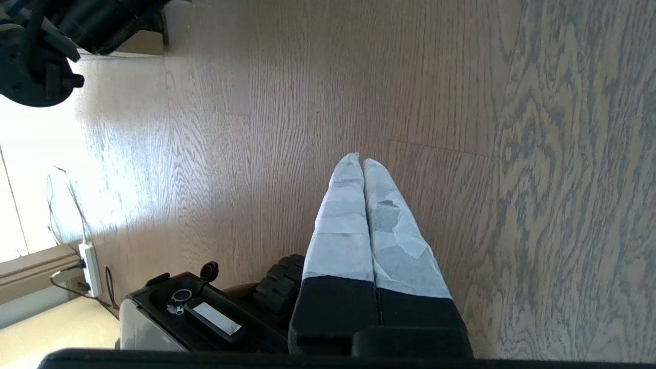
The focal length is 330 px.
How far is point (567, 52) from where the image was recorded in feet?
0.980

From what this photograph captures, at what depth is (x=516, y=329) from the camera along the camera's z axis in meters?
0.381

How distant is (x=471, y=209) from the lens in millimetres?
381

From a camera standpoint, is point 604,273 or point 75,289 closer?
point 604,273

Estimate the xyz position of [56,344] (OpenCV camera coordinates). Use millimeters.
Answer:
(-913, 526, 1091)

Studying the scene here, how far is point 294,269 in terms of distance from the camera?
471mm

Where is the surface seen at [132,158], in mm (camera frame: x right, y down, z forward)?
(-524, -73, 868)

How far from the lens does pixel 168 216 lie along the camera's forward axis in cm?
81.8

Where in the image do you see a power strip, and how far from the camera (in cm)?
(91,266), 119.9 cm

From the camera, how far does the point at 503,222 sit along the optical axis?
0.364 m

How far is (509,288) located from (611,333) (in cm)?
9.4

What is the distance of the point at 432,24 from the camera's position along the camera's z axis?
1.182 ft

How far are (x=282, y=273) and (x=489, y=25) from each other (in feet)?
1.260

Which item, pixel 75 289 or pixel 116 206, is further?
pixel 75 289

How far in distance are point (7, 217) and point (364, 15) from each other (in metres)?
2.372

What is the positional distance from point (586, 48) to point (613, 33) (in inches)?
0.78

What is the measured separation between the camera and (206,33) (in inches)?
22.91

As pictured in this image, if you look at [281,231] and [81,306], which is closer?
[281,231]
